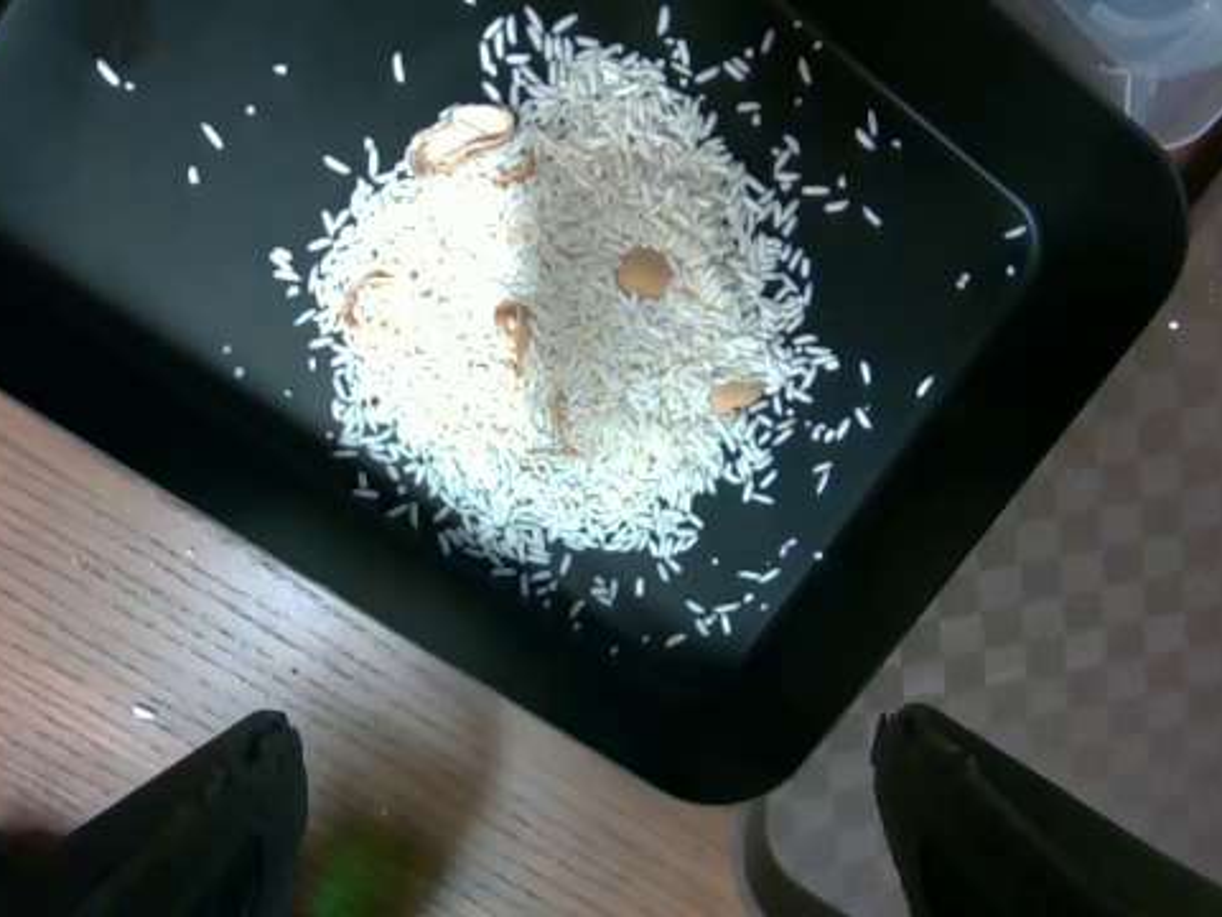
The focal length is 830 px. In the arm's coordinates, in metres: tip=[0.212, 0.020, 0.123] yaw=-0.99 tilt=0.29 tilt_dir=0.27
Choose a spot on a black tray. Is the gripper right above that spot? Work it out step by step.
Black tray: pixel (77, 220)
Where the gripper would land: (537, 499)
Error right in the picture ≈ -0.115 m
Error up in the picture ≈ 0.072 m
Picture right, in the arm's axes = (cos(yaw), sin(yaw)) = (cos(-0.99), sin(-0.99)) = (0.549, -0.836)
Picture up, in the arm's axes = (-sin(yaw), cos(yaw)) = (0.836, 0.549)
Move = error right × picture right + error up × picture up = -0.115 × (0.549, -0.836) + 0.072 × (0.836, 0.549) = (-0.003, 0.136) m
Target = tip + move = (0.212, 0.020) + (-0.003, 0.136) = (0.209, 0.156) m
Length of the move = √((-0.003)² + 0.136²) = 0.136 m
Lined up (within 0.02 m)? 0.136 ≥ 0.02, so no
